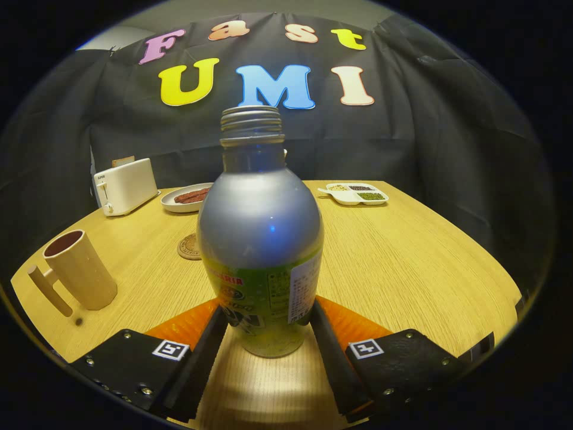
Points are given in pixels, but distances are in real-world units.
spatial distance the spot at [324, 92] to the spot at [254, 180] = 77.8 centimeters
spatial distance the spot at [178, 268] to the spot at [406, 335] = 25.9 centimeters
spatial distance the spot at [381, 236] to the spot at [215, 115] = 76.5 centimeters
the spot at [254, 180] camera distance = 8.0 centimeters
